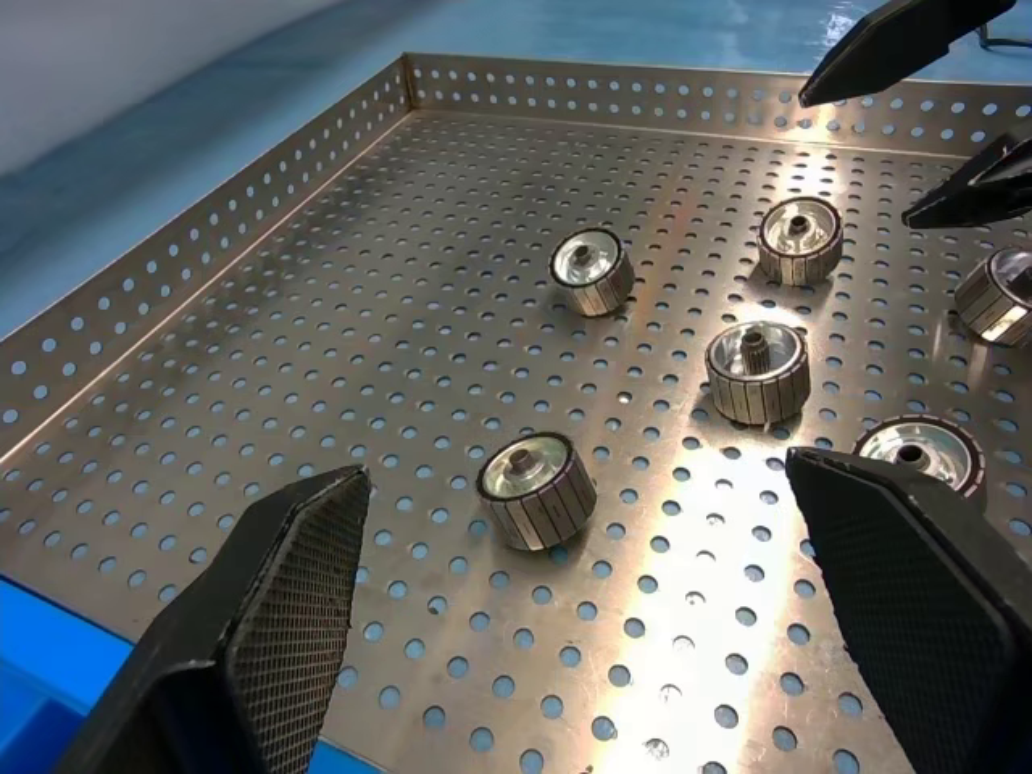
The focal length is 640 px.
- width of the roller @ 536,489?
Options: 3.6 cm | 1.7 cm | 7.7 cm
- 3.6 cm
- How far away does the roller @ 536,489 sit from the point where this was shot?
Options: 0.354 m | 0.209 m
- 0.209 m
